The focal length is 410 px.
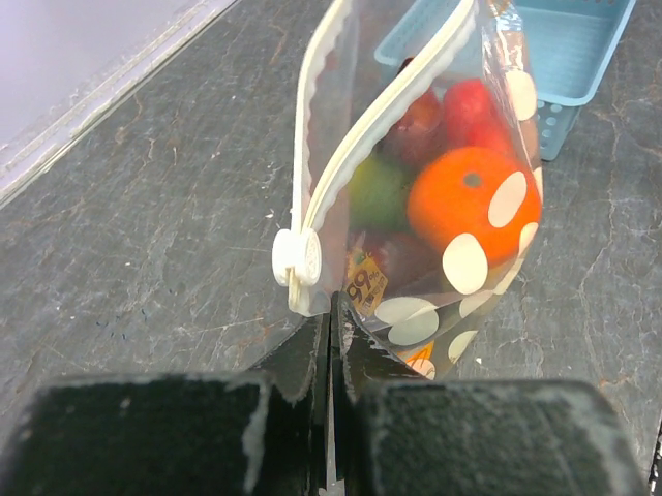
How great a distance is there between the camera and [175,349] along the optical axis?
36.4cm

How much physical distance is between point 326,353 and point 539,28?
59.6 cm

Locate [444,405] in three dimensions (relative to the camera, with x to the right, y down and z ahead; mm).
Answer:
(9, 13, 32)

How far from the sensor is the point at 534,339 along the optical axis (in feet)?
1.05

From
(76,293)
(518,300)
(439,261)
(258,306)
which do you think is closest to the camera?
(439,261)

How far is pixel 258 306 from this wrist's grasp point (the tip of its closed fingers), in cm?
23.9

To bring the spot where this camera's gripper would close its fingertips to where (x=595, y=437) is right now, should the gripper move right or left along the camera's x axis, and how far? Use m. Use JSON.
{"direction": "right", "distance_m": 0.022}

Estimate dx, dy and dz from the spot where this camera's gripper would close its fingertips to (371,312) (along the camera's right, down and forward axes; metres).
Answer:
(0.019, 0.012, 0.041)

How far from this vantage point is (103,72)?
0.59 m

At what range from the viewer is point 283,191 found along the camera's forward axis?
0.44 meters

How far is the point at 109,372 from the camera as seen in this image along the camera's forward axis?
36.2 centimetres

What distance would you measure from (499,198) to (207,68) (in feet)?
1.75

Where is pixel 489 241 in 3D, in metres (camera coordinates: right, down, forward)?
(0.080, -0.003, 0.211)

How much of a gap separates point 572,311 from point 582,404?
34.5 cm

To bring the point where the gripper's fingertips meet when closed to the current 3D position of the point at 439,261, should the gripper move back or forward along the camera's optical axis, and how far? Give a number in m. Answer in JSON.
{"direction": "forward", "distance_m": 0.053}

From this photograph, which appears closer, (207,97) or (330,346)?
(330,346)

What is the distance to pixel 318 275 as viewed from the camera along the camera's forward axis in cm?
12.4

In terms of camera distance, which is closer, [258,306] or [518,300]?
[518,300]

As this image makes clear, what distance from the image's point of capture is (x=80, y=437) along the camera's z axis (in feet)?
0.10

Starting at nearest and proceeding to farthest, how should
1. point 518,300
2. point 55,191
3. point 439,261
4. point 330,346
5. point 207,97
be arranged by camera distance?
point 330,346, point 439,261, point 518,300, point 55,191, point 207,97

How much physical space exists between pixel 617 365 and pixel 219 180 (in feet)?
1.38

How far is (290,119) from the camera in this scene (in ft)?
1.66

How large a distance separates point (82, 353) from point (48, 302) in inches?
3.28

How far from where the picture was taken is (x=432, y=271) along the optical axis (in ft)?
0.66

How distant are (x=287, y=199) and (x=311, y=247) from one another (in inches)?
12.79

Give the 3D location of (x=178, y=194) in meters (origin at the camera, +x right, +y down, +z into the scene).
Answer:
(-0.184, -0.061, 0.467)
